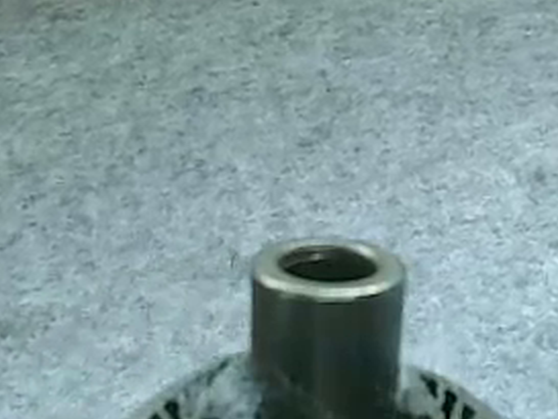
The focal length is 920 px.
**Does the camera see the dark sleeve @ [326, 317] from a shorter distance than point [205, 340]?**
yes

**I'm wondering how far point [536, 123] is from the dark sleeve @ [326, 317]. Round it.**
approx. 8 inches

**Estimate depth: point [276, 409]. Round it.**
approx. 4 inches

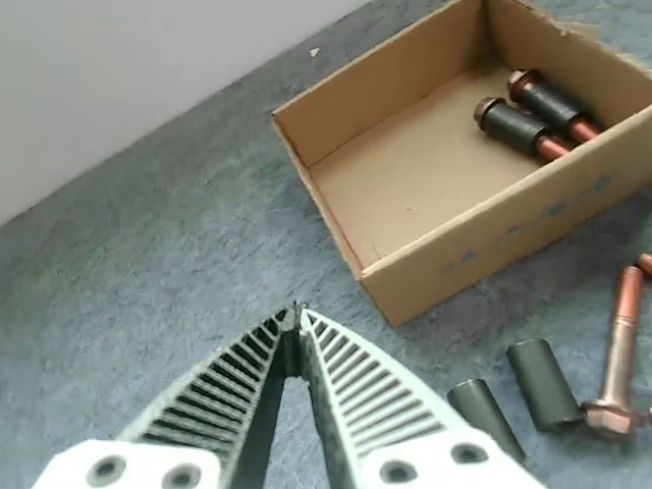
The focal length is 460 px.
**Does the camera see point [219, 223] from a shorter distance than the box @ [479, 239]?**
no

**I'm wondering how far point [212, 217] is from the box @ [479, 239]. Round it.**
approx. 8 inches

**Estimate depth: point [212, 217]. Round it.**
approx. 14 inches

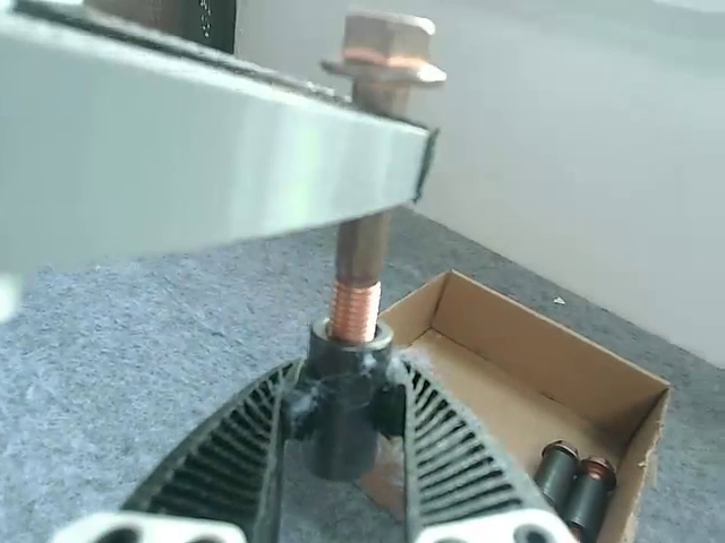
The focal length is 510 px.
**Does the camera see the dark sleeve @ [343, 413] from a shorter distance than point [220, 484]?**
no

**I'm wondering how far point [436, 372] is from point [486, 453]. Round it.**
approx. 10 inches

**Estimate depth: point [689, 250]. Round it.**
approx. 16 inches

